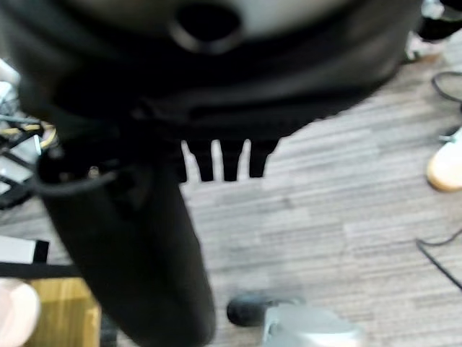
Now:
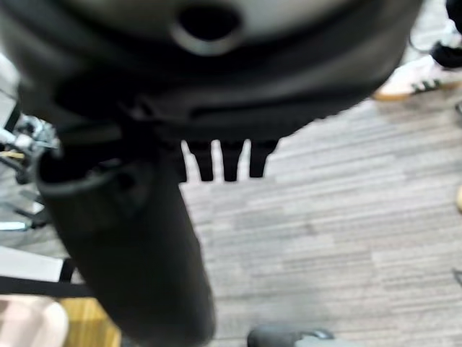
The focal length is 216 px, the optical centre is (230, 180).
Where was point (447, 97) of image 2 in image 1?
[424, 70]
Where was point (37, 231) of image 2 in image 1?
[6, 213]
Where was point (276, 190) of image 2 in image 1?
hidden
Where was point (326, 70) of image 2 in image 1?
on the gripper
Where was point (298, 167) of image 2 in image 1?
hidden
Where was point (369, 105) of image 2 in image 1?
hidden
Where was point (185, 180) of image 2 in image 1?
on the gripper
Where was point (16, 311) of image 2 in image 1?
out of view
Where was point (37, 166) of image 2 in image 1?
on the gripper
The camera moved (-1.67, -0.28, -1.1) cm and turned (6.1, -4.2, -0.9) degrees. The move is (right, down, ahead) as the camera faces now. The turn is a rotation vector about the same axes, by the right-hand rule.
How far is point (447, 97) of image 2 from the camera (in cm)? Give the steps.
Same point in image 1: (424, 70)
Lens distortion: small
Without the rotation = (424, 70) rotated by (-6.1, 4.2, 0.9) degrees = (446, 94)
Parallax in y = 94 - 97 = -3 px, too small to triangulate
Depth by eye ≈ 60.3 cm
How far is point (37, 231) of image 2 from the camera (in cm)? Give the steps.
Same point in image 1: (6, 213)
Lens distortion: small
Without the rotation = (6, 213) rotated by (-6.1, 4.2, 0.9) degrees = (32, 231)
Parallax in x = 32 - 37 = -5 px, too small to triangulate
Depth by eye ≈ 84.9 cm
